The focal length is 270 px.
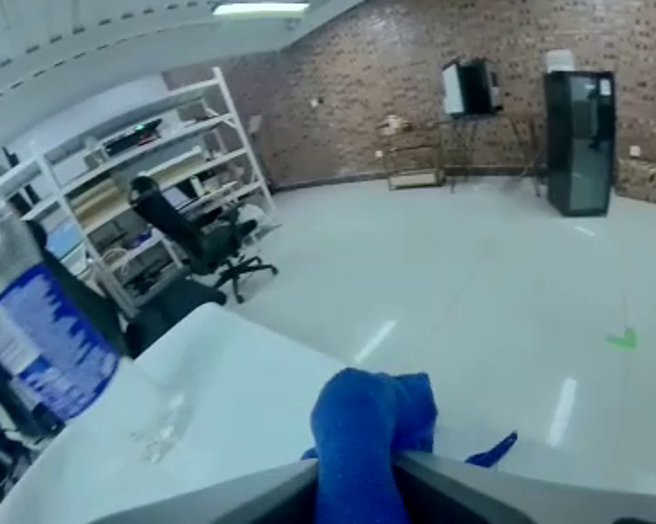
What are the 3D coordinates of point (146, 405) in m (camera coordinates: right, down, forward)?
(-0.124, 0.090, 0.145)

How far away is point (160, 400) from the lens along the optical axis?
0.518 ft

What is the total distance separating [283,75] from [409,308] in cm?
490.6

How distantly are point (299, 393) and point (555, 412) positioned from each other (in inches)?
43.61

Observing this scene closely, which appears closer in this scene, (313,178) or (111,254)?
(111,254)

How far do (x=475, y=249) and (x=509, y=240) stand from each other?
300 mm

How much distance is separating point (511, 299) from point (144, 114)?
3863 millimetres

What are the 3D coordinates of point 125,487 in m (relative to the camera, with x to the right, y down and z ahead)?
(-0.154, 0.153, 0.126)

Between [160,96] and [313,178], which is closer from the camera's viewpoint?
[160,96]

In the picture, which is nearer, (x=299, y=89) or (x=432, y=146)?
(x=432, y=146)

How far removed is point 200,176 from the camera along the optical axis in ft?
9.963

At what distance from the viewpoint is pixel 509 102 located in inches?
103.89

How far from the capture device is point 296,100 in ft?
15.183

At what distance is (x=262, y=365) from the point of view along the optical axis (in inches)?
7.90

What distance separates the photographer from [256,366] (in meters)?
0.200

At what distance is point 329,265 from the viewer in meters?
2.172

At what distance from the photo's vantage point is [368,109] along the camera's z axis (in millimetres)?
3936
